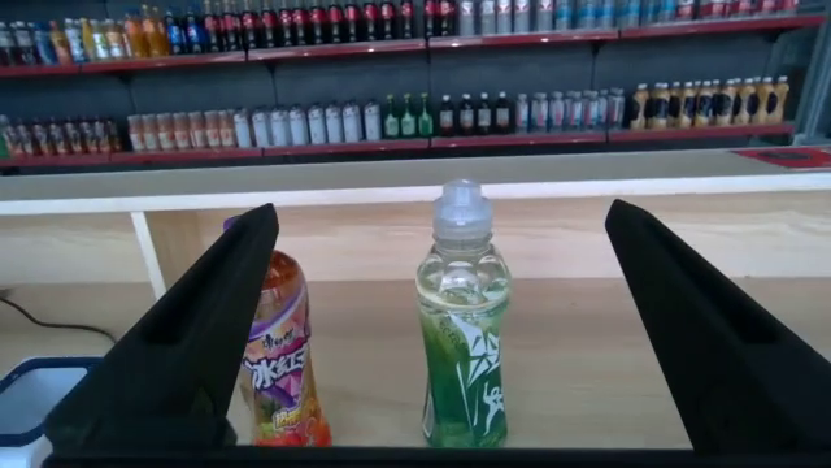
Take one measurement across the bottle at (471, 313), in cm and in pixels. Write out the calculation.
True size ≈ 5.3 cm
Edges: (420, 313), (503, 313)
Size in pixels = 503 − 420 = 83 px
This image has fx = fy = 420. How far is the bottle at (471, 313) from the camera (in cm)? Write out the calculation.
Distance from the camera = focal length × true size ÷ size in pixels = 420 × 5.3 ÷ 83 = 26.8 cm
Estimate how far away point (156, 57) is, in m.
1.798
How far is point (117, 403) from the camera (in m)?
0.063
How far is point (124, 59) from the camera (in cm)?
180.4
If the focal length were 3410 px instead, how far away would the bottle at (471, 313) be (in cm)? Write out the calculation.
Distance from the camera = focal length × true size ÷ size in pixels = 3410 × 5.3 ÷ 83 = 217.7 cm
